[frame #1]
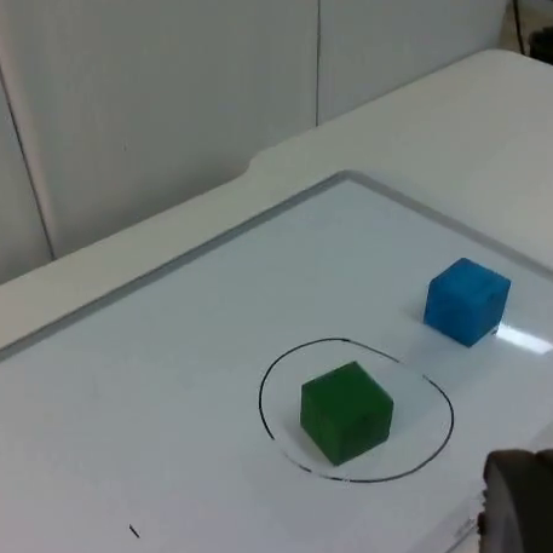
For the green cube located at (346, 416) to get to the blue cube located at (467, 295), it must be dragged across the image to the right.
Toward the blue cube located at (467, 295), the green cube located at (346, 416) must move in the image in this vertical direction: up.
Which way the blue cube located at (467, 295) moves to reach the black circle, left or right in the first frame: left.
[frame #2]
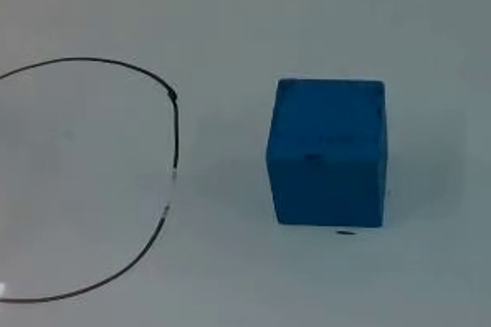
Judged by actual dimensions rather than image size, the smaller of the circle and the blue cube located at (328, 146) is the blue cube.
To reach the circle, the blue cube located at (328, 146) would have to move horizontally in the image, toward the left.
